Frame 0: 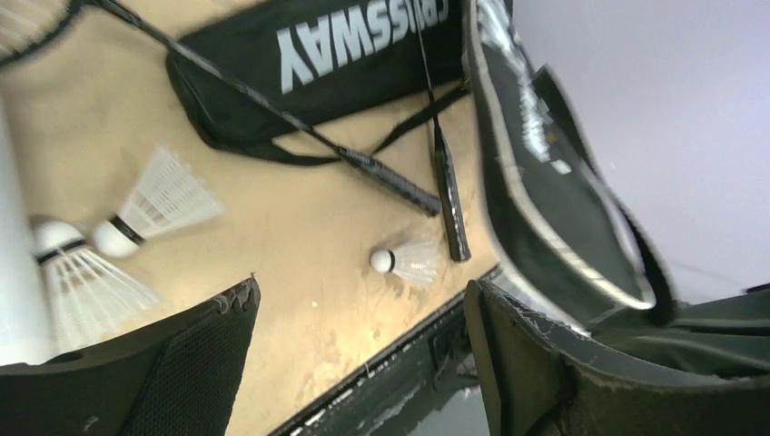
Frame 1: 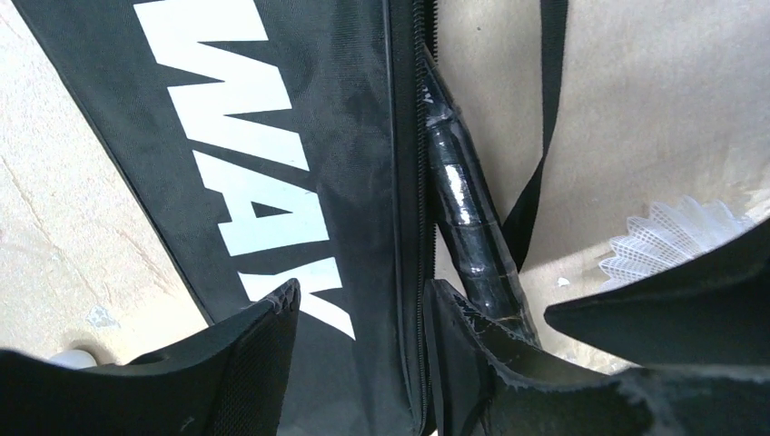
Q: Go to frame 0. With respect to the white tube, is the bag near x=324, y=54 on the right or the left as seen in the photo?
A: right
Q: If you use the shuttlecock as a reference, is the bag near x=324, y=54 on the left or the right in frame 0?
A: right
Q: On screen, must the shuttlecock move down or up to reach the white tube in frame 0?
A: down
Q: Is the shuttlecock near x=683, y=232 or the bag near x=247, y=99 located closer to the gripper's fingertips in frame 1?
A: the bag
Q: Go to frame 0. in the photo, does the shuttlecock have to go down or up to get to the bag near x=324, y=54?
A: up
